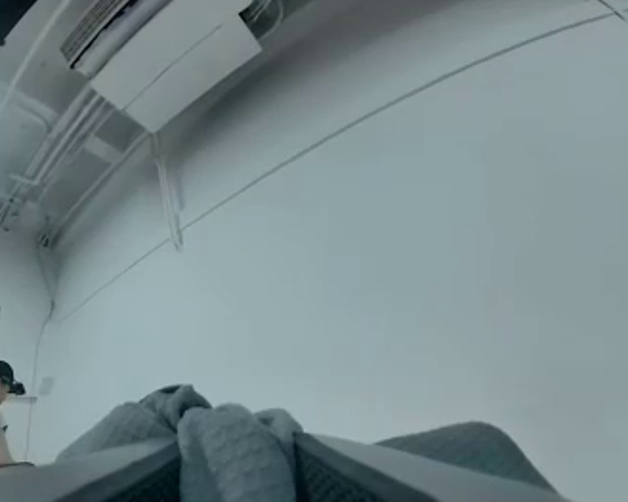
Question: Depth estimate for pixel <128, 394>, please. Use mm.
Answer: 1239 mm

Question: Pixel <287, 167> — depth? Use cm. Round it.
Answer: 137 cm

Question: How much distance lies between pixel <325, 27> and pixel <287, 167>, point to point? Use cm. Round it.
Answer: 115 cm

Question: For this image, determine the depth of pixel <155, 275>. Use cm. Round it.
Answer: 148 cm

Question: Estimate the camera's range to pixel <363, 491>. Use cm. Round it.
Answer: 6 cm

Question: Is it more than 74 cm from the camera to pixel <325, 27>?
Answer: yes

